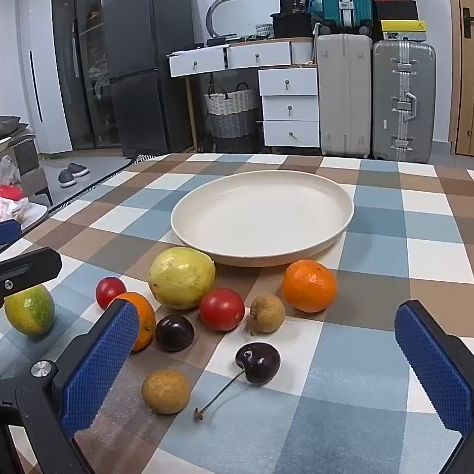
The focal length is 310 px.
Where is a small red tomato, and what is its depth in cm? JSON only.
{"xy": [220, 306], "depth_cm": 20.6}
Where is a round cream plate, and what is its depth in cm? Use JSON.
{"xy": [256, 217], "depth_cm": 35.7}
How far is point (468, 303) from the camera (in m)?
0.21
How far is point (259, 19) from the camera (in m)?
1.86
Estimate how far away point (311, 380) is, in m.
0.17
